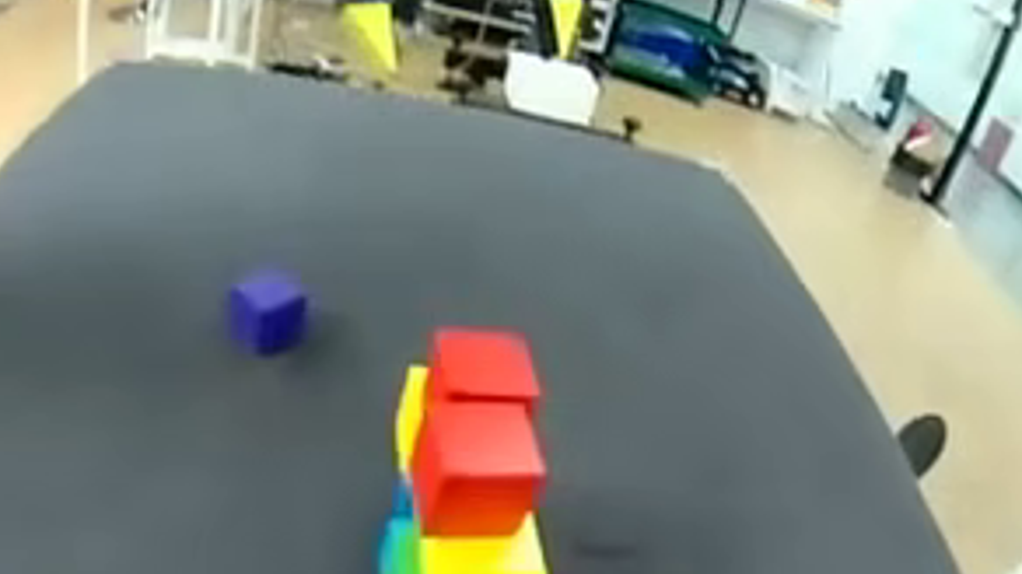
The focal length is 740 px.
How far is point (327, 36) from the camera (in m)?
3.227
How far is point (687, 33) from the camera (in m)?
3.782
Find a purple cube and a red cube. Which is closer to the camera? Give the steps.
Purple cube: pixel (264, 299), depth ~ 38.2 cm
Red cube: pixel (481, 474), depth ~ 20.0 cm
Depths: 20.0 < 38.2
Answer: red cube
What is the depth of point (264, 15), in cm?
290.2
